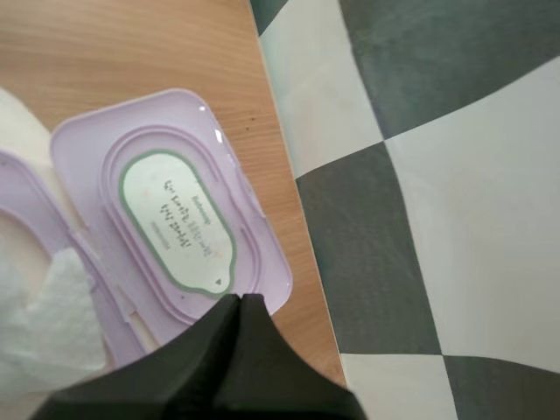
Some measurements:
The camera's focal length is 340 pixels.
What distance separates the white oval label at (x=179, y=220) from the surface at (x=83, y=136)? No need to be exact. around 7 cm
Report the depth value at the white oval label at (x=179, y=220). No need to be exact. around 22 cm
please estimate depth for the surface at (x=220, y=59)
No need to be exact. around 27 cm
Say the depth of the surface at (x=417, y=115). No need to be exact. around 22 cm
